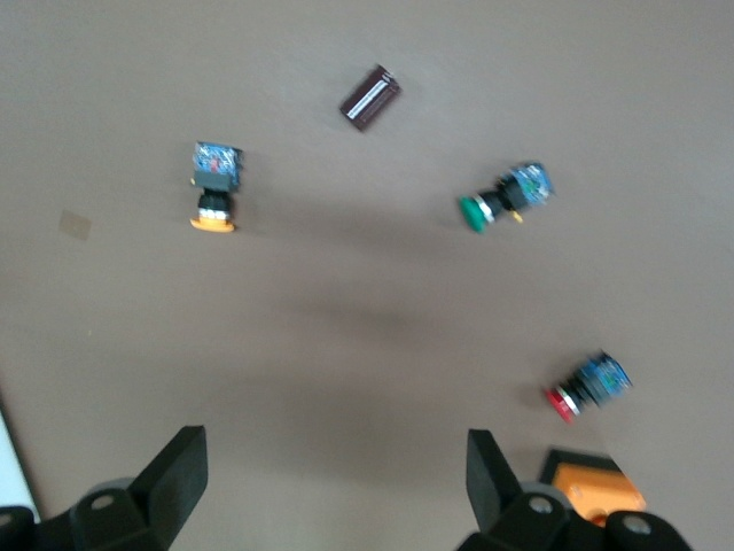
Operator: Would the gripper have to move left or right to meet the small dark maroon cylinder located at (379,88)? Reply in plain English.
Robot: Relative to the end effector, the small dark maroon cylinder located at (379,88) falls on the right.
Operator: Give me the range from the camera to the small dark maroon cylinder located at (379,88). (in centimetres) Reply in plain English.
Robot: Relative to the camera, the small dark maroon cylinder located at (379,88) sits at a depth of 37.9 cm.
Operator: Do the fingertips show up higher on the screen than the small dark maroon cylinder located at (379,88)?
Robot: No.
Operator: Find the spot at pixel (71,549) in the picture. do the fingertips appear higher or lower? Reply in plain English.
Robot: The fingertips are higher in the picture.
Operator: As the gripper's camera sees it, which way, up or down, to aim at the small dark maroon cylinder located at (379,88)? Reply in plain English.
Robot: In the camera picture, the jaws need to travel toward the small dark maroon cylinder located at (379,88) by going up.
